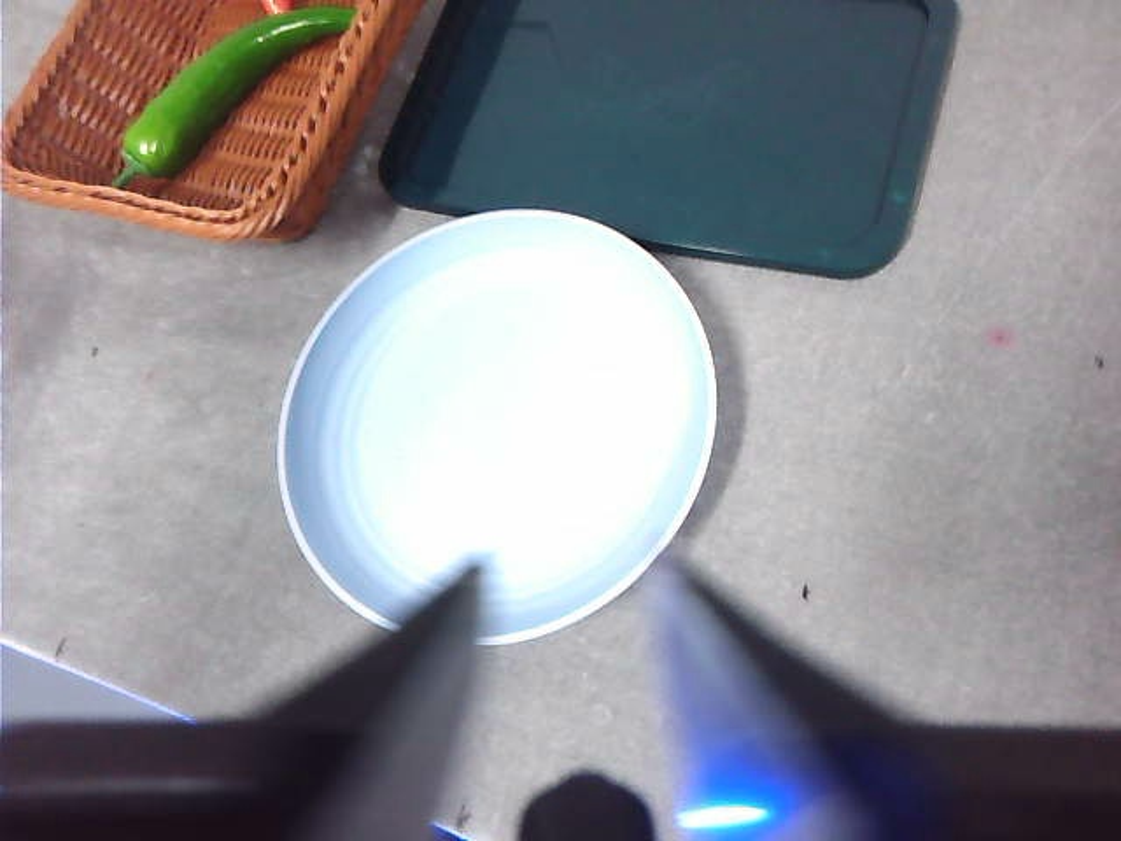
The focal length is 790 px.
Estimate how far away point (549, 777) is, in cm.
31.1
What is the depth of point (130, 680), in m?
0.37
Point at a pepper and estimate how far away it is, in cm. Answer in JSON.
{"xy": [169, 132], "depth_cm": 42.6}
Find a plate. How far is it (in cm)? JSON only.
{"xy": [500, 403], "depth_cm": 36.8}
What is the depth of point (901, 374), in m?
0.33
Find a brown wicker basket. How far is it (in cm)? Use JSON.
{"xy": [72, 127], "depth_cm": 43.6}
